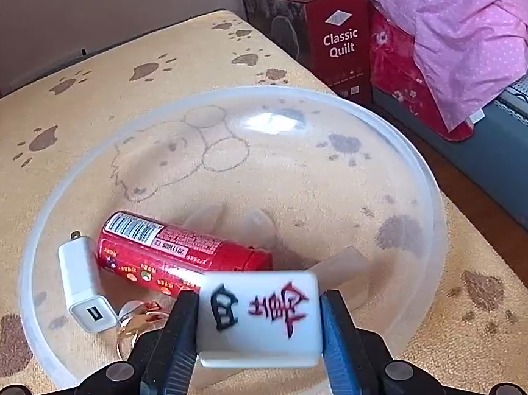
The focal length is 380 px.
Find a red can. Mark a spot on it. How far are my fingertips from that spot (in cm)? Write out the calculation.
Where the fingertips would meet: pixel (265, 307), depth ≈ 12.9 cm
Red can: pixel (160, 256), depth ≈ 16.9 cm
Forward = object depth - fingertip depth = 16.9 - 12.9 = 4.0 cm
Right of the fingertips ≈ -4.8 cm
Down from the fingertips ≈ -1.2 cm
Straight-line distance = sqrt(forward^2 + right^2 + down^2) = sqrt(4.0^2 + (-4.8)^2 + (-1.2)^2) = 6.4 cm
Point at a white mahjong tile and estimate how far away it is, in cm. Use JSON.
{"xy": [258, 319], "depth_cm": 10.9}
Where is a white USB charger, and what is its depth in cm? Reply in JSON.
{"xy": [88, 305], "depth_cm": 16.2}
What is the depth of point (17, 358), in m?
0.171
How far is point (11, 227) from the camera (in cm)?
25.2
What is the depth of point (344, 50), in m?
1.305
